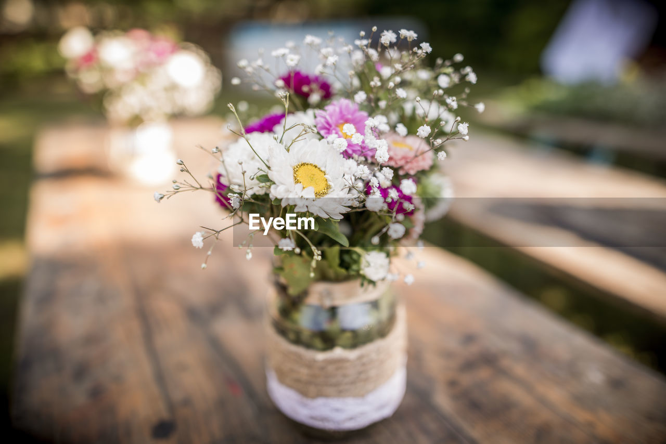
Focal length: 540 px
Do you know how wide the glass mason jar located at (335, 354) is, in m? About 0.097 meters.
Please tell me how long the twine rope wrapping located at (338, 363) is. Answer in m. It measures roughly 0.097 meters.
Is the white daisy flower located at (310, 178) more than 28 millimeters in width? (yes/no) yes
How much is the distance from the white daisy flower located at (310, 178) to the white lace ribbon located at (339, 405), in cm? ~17.1 centimeters
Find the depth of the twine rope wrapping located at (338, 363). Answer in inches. I'd say 14.6 inches.
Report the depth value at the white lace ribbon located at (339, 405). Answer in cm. Roughly 37.9 centimeters.
